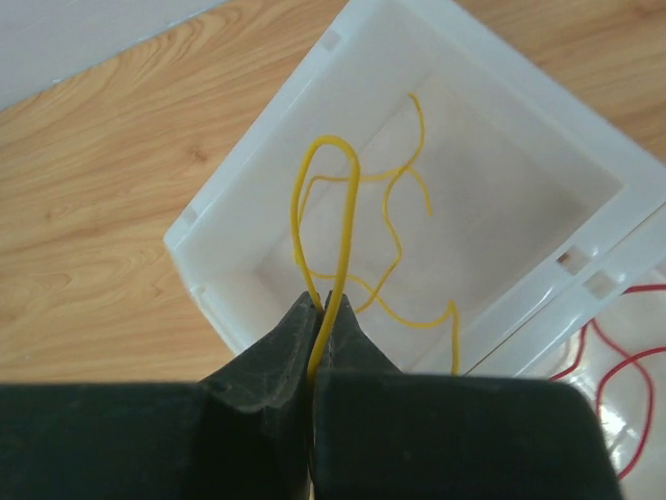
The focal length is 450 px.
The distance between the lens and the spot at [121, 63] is 0.31 metres.
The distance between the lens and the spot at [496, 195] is 0.21 metres.
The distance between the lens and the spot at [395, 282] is 0.23 metres.
